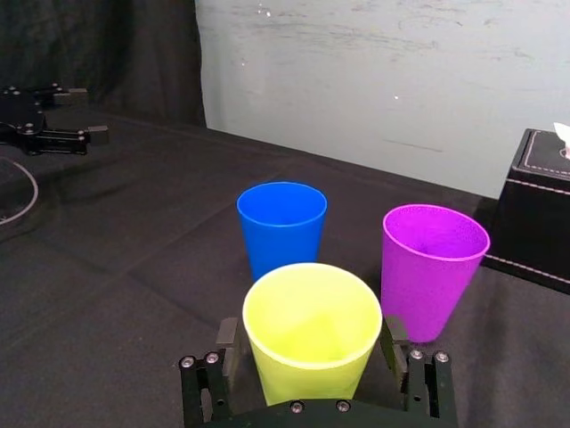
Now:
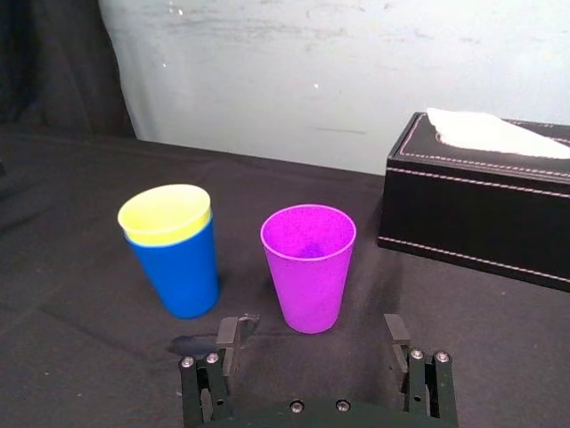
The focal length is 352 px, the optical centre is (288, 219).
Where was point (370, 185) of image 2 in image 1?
[457, 200]
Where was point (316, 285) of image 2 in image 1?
[441, 289]
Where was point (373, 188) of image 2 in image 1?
[462, 203]
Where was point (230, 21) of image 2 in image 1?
[317, 26]
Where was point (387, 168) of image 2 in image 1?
[508, 179]
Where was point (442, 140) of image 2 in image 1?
[566, 157]
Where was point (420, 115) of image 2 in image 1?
[534, 132]
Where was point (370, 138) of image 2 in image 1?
[445, 157]
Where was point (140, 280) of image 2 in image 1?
[227, 262]
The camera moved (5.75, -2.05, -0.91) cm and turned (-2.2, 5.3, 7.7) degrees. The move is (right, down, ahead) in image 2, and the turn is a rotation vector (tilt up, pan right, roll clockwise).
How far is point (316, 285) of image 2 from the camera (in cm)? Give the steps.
Same point in image 1: (441, 289)
Lens distortion: small
With the camera's turn undone = (441, 289) rotated by (2.2, -5.3, -7.7) degrees = (410, 255)
Disparity in x = 410 - 316 = 94 px
Pixels from centre = 410 - 288 = 122 px
Depth = (focal length × move right - pixels from centre × move ahead) / disparity = (352 × 5.75 - 122 × (-0.91)) / 94 = (2024 - (-111.02)) / 94 = 2135.02 / 94 = 22.7 cm
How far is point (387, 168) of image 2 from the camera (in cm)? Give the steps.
Same point in image 1: (508, 179)
Lens distortion: small
With the camera's turn undone = (508, 179) rotated by (2.2, -5.3, -7.7) degrees = (459, 142)
Disparity in x = 459 - 387 = 72 px
Pixels from centre = 459 - 288 = 171 px
Depth = (focal length × move right - pixels from centre × move ahead) / disparity = (352 × 5.75 - 171 × (-0.91)) / 72 = (2024 - (-155.61)) / 72 = 2179.61 / 72 = 30.3 cm
